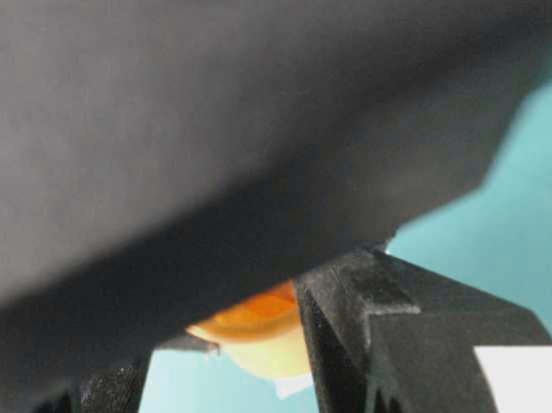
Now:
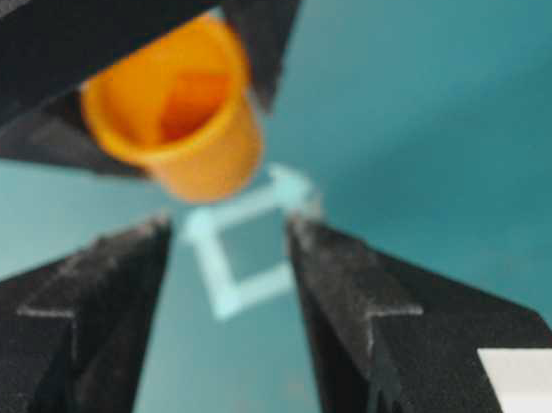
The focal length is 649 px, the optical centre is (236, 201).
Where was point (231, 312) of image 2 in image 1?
[295, 398]
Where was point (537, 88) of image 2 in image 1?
out of view
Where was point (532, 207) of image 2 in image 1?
out of view
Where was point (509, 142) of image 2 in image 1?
out of view
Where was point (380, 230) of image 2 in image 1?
hidden
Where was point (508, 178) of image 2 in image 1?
out of view
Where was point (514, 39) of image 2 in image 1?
out of view
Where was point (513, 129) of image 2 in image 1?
out of view
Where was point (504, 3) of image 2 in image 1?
out of view
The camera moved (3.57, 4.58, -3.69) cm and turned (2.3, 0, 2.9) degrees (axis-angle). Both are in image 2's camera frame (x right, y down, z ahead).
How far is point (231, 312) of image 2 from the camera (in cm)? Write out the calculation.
Match in image 1: (295, 398)
Lens distortion: small
Without the rotation = (295, 398) rotated by (-2.3, 0, -2.9) degrees = (306, 424)
Disparity in y = 424 - 312 = 112 px
Pixels from centre = 424 - 201 = 223 px
Depth = (focal length * move down - pixels from centre * move ahead) / disparity = (649 * 4.58 - 223 * (-3.69)) / 112 = (2972.42 - (-822.87)) / 112 = 3795.29 / 112 = 33.9 cm
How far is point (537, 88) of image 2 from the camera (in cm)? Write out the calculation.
Match in image 1: out of view, so can't triangulate
Estimated depth: about 34.0 cm
